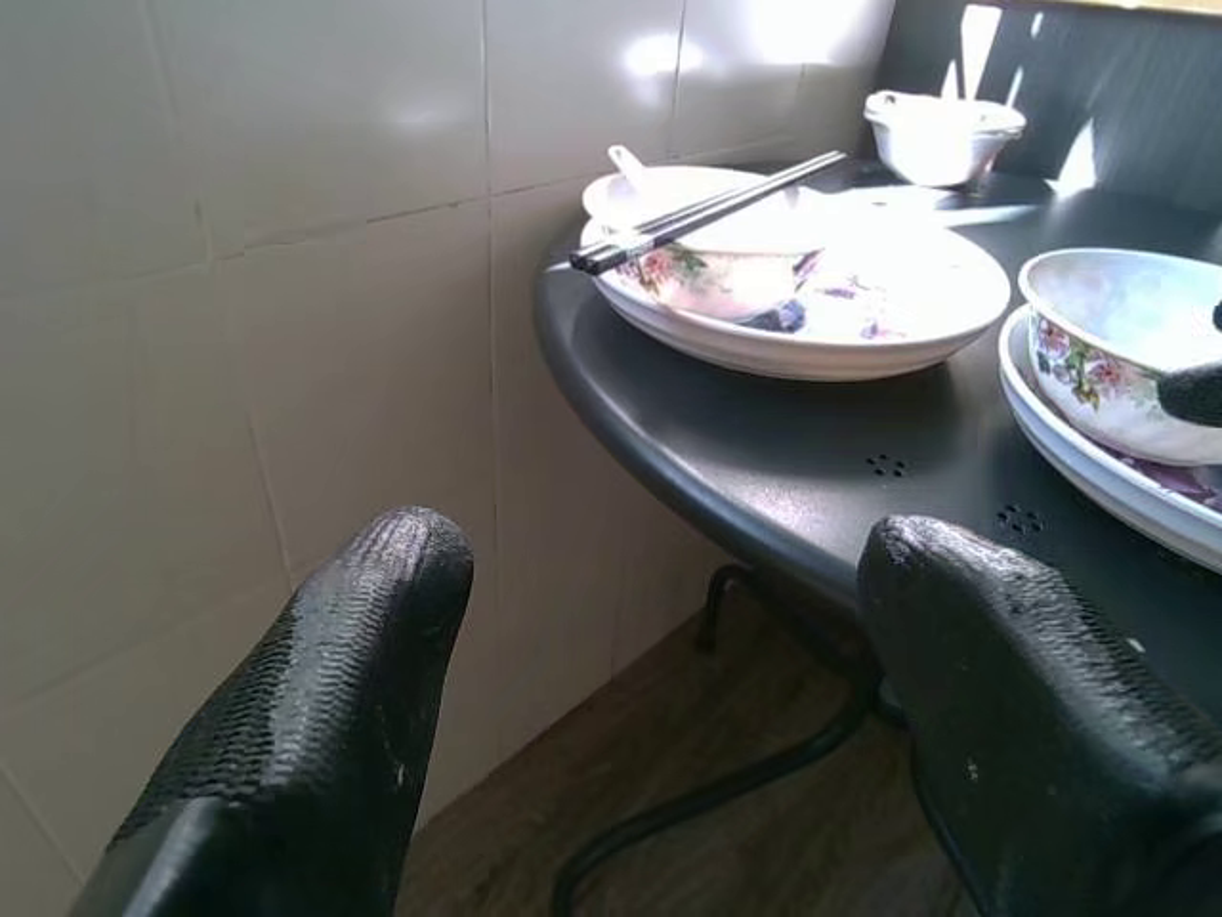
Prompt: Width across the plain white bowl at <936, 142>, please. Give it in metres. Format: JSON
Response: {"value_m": 0.107}

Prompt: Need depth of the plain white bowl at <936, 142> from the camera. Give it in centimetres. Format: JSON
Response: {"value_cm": 65.5}

